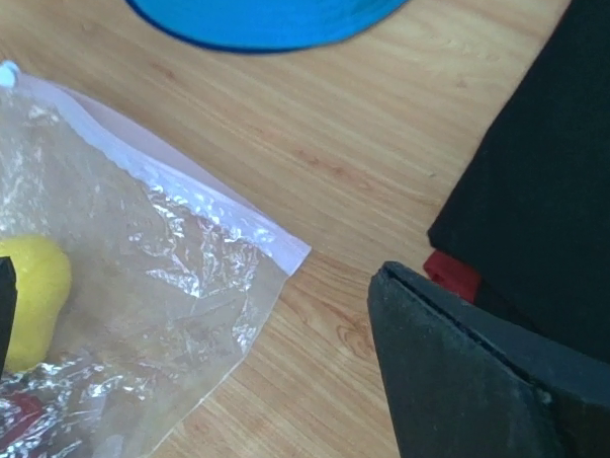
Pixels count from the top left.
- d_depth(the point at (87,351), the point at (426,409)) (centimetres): 28.2
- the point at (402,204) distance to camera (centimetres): 42.0
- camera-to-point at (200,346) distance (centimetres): 40.5
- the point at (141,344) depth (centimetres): 40.6
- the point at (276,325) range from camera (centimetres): 40.7
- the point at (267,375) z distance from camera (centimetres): 39.9
